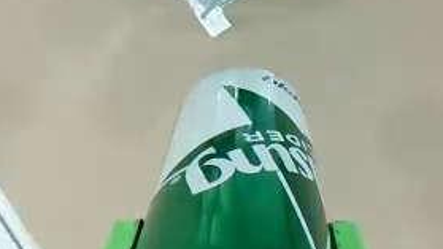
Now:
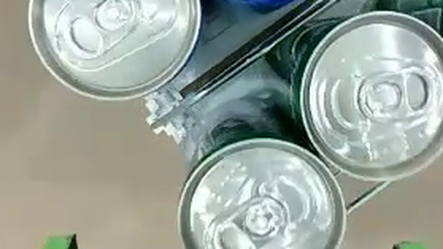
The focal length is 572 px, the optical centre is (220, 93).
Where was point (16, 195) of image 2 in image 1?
[48, 8]
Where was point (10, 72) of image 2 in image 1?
out of view
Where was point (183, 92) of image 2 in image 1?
out of view
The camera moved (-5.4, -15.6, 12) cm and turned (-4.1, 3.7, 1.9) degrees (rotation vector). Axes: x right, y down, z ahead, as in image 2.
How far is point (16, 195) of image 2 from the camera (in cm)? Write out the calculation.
In image 1: (48, 8)
Lens distortion: too large to triangulate
Estimated depth ≈ 31.6 cm
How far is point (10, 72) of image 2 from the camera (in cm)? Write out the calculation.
In image 1: out of view, so can't triangulate
Estimated depth ≈ 30.9 cm
